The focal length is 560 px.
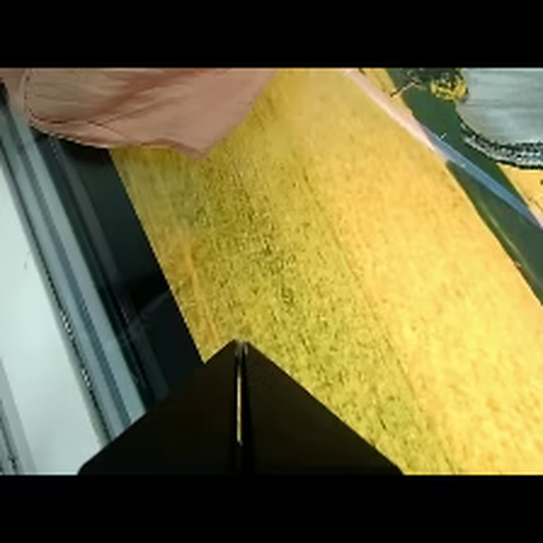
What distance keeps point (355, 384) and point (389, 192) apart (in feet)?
0.484

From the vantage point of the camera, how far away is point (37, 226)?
0.532 m

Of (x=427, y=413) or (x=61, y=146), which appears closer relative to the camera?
(x=427, y=413)

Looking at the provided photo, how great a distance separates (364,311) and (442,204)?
9.8cm

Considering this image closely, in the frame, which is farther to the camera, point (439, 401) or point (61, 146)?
point (61, 146)

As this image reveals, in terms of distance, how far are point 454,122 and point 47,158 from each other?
376 millimetres

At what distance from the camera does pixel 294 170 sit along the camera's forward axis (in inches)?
17.80

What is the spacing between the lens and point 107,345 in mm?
479

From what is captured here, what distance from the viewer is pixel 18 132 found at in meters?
0.576

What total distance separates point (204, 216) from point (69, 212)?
0.144 metres

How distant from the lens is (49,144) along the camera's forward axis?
0.554 metres

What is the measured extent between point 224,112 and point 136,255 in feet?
0.482

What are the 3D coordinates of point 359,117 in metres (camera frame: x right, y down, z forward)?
(0.099, -0.147, 0.445)

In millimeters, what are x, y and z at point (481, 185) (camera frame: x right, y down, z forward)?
(181, -85, 411)

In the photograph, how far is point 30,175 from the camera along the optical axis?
0.552m

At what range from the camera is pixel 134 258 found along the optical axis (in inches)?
19.38

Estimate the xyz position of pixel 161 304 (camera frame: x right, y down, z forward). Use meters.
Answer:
(-0.064, 0.003, 0.473)

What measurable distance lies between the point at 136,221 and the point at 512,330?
316 millimetres

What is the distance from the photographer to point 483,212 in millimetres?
406

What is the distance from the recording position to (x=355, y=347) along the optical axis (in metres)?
0.405

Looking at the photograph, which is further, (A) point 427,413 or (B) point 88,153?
(B) point 88,153
